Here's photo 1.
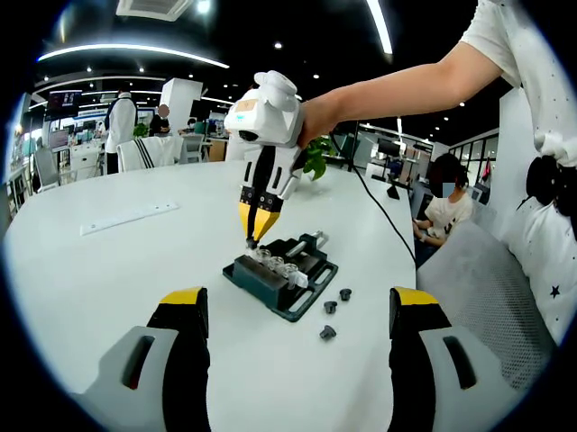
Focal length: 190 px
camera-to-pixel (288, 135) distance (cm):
19.4
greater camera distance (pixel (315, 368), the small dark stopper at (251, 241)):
small dark stopper at (251, 241)
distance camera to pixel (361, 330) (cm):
20.7
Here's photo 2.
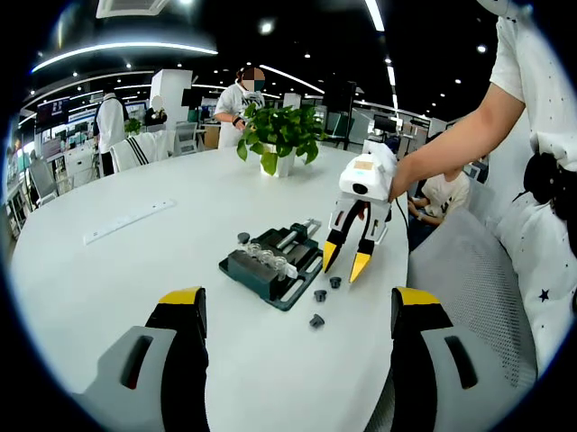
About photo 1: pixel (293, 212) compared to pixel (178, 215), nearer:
pixel (178, 215)
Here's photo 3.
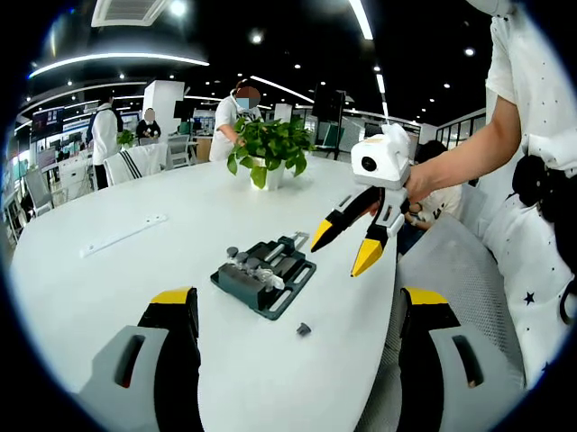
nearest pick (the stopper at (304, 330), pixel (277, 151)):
stopper at (304, 330)
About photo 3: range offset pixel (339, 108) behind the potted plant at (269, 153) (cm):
109.5
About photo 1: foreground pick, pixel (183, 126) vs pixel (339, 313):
pixel (339, 313)
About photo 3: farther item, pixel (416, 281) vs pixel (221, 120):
pixel (221, 120)
